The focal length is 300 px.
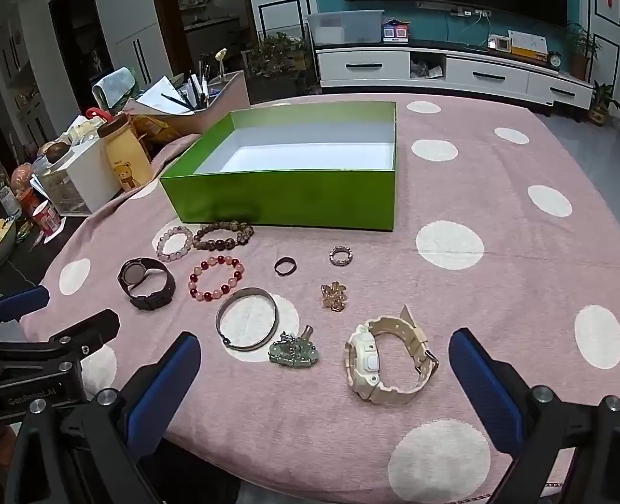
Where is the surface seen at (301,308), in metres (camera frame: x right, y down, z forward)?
(-0.008, 0.049, 0.260)

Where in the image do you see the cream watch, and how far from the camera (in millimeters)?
(386, 361), 212 millimeters

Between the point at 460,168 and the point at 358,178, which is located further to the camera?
the point at 460,168

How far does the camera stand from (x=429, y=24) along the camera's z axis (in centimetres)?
152.0

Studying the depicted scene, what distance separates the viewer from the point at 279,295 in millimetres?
273

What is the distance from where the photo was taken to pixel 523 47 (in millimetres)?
1340

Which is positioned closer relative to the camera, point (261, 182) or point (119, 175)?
point (261, 182)

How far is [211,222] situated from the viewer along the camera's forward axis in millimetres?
363

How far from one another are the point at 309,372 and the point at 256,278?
4.49 inches

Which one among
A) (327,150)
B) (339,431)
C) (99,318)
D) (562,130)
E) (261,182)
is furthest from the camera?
(562,130)

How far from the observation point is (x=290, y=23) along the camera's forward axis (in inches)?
67.99

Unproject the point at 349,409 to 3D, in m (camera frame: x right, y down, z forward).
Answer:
(0.027, 0.113, 0.192)

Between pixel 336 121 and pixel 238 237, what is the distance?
24.3 centimetres

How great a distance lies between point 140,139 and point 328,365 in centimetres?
58.0

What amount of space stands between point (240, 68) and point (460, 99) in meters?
3.736

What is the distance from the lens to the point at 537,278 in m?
0.230

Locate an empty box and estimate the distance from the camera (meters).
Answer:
[282, 204], 0.313 meters

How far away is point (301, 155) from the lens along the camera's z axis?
44.7 cm

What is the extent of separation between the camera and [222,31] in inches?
113.24
